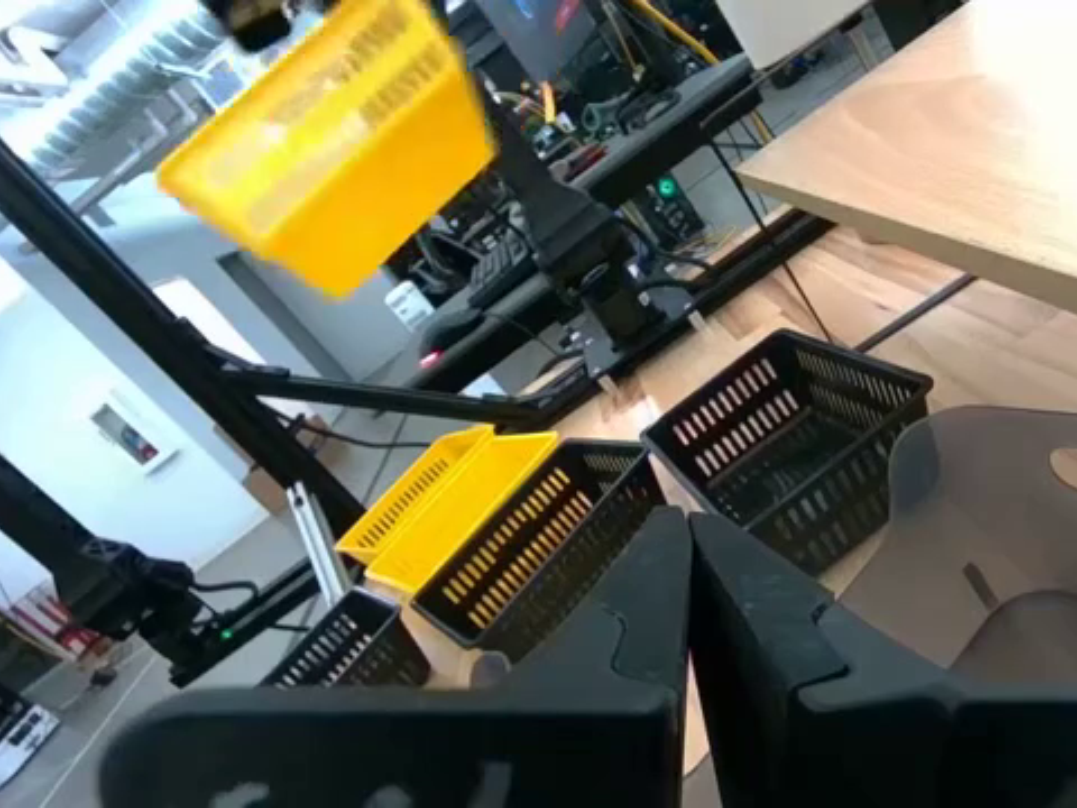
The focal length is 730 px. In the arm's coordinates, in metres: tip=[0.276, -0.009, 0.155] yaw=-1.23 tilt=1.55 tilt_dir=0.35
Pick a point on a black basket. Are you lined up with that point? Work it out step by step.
Black basket: at (535, 528)
Where the gripper would land, going straight down: (775, 642)
Gap right in the picture ≈ -0.172 m
Gap up in the picture ≈ 0.334 m
Picture right, in the arm's axes = (cos(yaw), sin(yaw)) = (cos(-1.23), sin(-1.23)) = (0.334, -0.942)
Picture up, in the arm's axes = (-sin(yaw), cos(yaw)) = (0.942, 0.334)
Move = gap right × picture right + gap up × picture up = -0.172 × (0.334, -0.942) + 0.334 × (0.942, 0.334) = (0.257, 0.274) m
Target = tip + move = (0.276, -0.009) + (0.257, 0.274) = (0.533, 0.265) m
Distance to move = √(0.257² + 0.274²) = 0.376 m
Lined up (within 0.02 m)? 0.376 ≥ 0.02, so no
